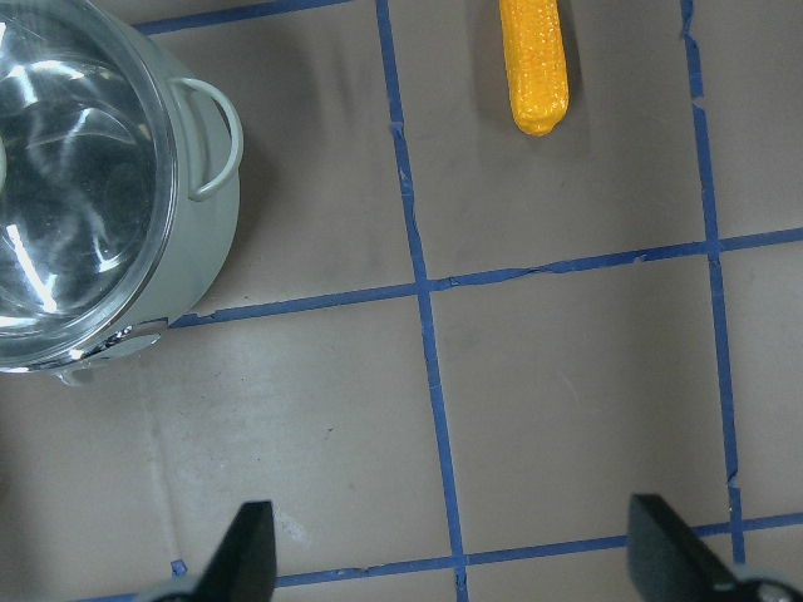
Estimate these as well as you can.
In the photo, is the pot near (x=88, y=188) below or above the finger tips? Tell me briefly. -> The pot near (x=88, y=188) appears above the finger tips in the photo.
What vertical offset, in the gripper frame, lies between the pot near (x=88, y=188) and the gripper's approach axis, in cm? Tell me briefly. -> I'd say 11.2 cm up.
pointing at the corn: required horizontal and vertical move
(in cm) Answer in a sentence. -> Move 8.1 cm right and 20.6 cm up to align with the corn.
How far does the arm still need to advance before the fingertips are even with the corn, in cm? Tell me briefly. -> It's 28.1 cm.
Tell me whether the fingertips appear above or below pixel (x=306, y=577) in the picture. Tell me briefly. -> In the picture, the fingertips are above pixel (x=306, y=577).
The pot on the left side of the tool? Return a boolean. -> true
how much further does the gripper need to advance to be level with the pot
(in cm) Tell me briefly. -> The pot: 24.0 cm.
